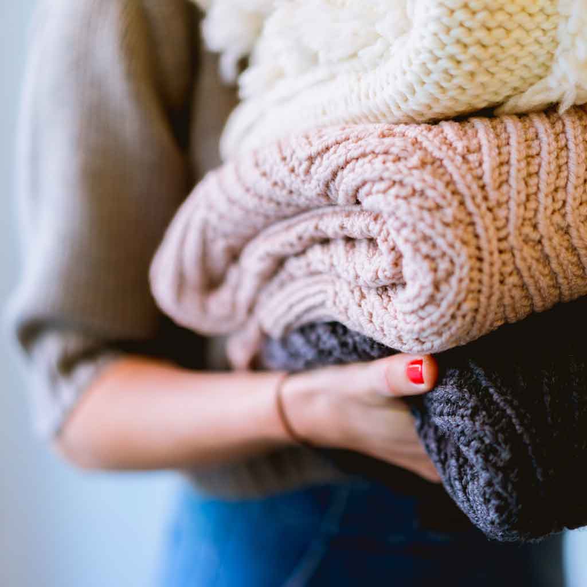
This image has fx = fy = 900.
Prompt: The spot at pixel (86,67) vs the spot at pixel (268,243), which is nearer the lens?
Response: spot at pixel (268,243)

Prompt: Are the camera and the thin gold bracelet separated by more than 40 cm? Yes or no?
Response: yes

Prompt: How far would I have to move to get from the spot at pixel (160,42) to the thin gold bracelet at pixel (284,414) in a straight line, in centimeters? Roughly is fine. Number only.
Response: 33

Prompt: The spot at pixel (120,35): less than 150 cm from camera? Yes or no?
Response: yes

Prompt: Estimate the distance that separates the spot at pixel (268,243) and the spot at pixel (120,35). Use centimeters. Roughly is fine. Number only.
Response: 25

